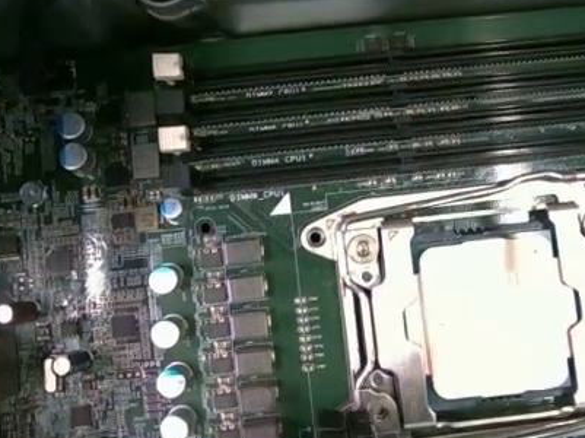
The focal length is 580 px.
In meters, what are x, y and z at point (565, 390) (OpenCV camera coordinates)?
(0.078, 0.049, 0.162)

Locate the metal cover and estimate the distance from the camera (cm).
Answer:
[377,276], 16.6 cm

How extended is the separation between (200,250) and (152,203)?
0.79 inches

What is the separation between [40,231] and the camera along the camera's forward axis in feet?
0.565

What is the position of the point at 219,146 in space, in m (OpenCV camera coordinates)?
(-0.021, -0.021, 0.171)

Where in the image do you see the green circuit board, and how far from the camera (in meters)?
(108, 336), 0.169 meters

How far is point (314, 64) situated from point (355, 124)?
0.072 feet

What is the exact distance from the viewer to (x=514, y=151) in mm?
170

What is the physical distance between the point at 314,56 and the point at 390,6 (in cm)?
2.7

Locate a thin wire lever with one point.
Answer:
(515,432)

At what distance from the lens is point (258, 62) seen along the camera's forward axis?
17.4 centimetres

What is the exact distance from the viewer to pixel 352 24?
178 mm

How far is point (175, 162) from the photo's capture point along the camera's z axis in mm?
164

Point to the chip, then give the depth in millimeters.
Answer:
[496, 313], 161 millimeters

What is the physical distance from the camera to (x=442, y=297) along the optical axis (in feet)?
0.530

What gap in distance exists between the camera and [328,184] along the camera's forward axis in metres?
0.172

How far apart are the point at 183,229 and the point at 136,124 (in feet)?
0.110

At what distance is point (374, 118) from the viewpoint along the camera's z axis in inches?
6.77
